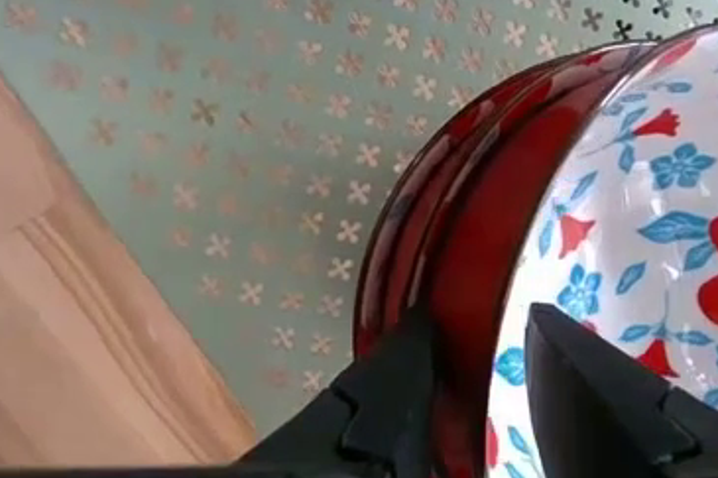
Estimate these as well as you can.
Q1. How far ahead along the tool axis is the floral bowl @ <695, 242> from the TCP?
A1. 4.6 centimeters or so.

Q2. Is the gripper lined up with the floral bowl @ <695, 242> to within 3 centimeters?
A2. no

